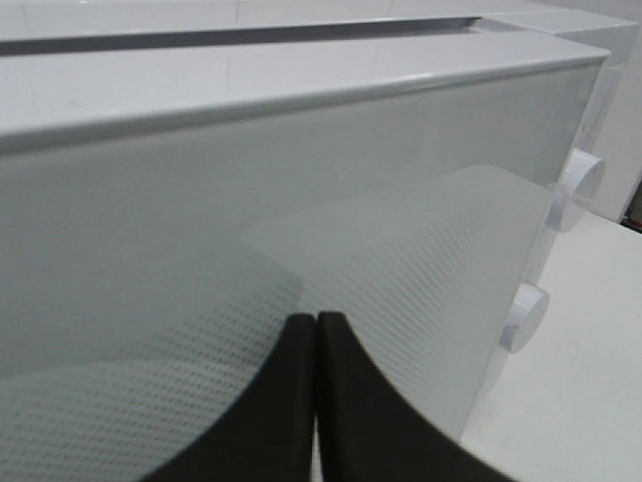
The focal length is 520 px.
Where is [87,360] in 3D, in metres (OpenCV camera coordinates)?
(-0.039, 0.020, 0.089)

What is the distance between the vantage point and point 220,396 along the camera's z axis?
0.115 metres

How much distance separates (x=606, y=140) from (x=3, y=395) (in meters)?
0.685

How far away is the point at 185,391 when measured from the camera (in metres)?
0.108

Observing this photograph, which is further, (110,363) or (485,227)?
(485,227)

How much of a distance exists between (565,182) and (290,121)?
0.561ft

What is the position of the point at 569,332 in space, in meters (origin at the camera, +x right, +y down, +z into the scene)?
(0.207, 0.076, 0.442)

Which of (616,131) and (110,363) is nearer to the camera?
(110,363)

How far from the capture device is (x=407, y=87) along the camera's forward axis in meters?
0.111

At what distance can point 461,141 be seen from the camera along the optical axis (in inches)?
5.28

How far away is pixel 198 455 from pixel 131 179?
41 millimetres

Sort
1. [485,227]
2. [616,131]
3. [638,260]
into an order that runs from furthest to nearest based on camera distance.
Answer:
[616,131]
[638,260]
[485,227]

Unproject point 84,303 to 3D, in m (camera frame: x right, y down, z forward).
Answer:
(-0.038, 0.010, 0.084)

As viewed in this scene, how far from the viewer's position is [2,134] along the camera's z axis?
0.066m

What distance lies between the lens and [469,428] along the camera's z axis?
35.2cm

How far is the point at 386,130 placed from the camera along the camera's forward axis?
4.44 inches

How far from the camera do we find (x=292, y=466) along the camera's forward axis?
0.064 metres

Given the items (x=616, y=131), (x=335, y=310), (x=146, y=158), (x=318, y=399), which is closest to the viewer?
(x=146, y=158)

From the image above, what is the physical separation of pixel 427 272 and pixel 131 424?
9.1 centimetres

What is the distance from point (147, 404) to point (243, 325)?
0.078 feet

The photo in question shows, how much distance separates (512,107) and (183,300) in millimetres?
103

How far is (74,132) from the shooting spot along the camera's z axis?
0.235 ft
